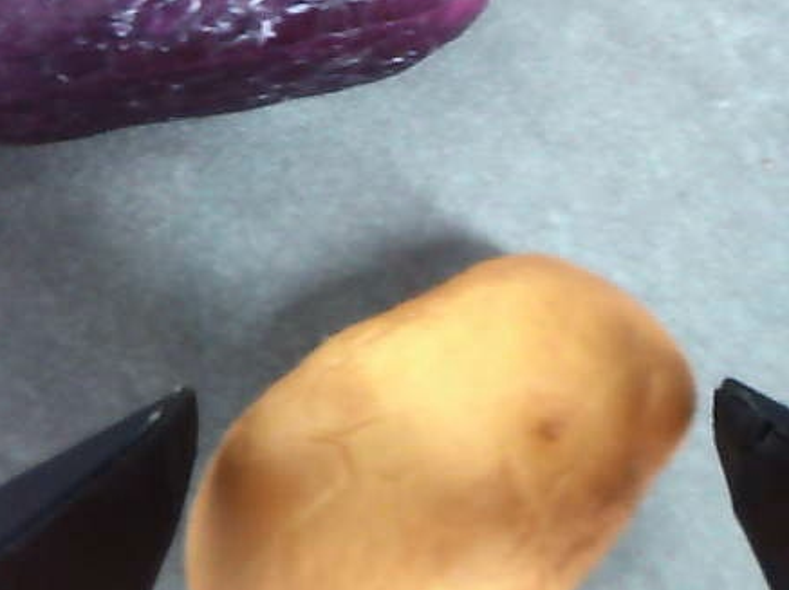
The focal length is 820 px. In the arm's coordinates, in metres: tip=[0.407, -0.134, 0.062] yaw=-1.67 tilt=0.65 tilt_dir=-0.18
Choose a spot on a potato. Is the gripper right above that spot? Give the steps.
Potato: at (426, 486)
Spot straight below the gripper: (457, 410)
Gap right in the image ≈ -0.005 m
Gap up in the image ≈ -0.012 m
Image right, in the arm's axes = (cos(yaw), sin(yaw)) = (cos(-1.67), sin(-1.67)) = (-0.099, -0.995)
Image up, in the arm's axes = (-sin(yaw), cos(yaw)) = (0.995, -0.099)
Move = gap right × image right + gap up × image up = -0.005 × (-0.099, -0.995) + (-0.012) × (0.995, -0.099) = (-0.011, 0.006) m
Target = tip + move = (0.407, -0.134) + (-0.011, 0.006) = (0.396, -0.128) m
Distance to move = √((-0.011)² + 0.006²) = 0.013 m
Lined up (within 0.02 m)? 0.013 < 0.02, so yes
